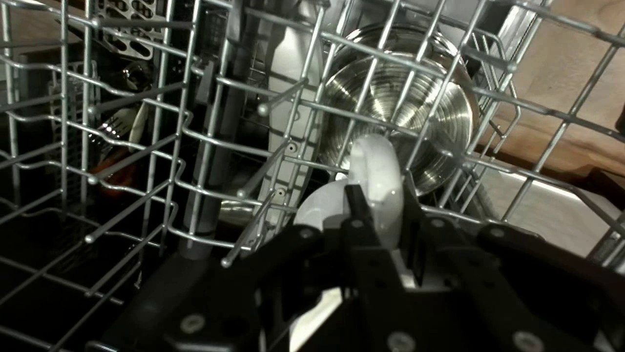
Let me know the depth of the surface at (510, 160).
I'd say 83.8 cm.
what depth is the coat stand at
I don't see any coat stand in this image.
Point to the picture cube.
I don't see a picture cube.
Find a steel pot. Give the pixel, then the depth in cm.
(417, 102), 41.8 cm
Where along the depth axis is the surface at (418, 96), counting from the camera?
Approximately 41.2 cm.
